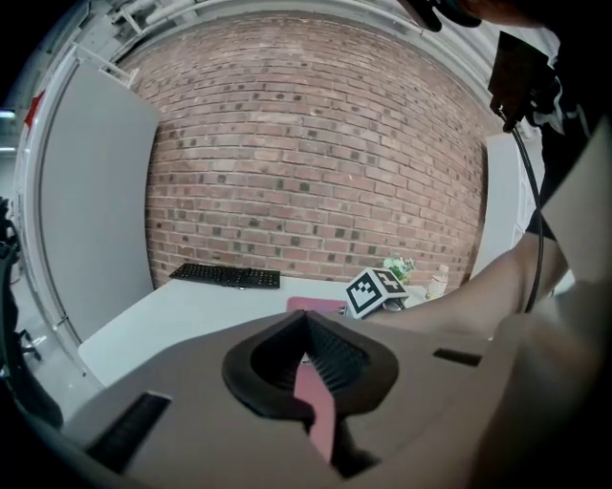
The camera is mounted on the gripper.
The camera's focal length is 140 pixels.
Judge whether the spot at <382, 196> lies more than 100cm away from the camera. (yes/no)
no
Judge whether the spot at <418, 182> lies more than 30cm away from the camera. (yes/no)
yes
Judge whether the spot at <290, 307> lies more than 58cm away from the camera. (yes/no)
no
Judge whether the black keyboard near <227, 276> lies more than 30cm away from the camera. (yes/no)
yes
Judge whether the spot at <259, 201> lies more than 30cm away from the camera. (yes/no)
yes
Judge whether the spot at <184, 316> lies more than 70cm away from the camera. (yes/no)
no
